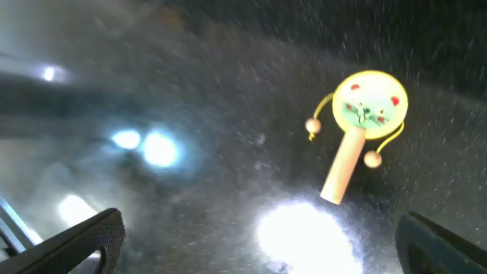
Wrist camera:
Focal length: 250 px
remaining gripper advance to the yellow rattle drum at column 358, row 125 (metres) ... 0.088
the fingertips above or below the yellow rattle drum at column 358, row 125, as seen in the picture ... below
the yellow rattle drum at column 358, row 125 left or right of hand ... right
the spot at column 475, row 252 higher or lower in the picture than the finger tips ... lower
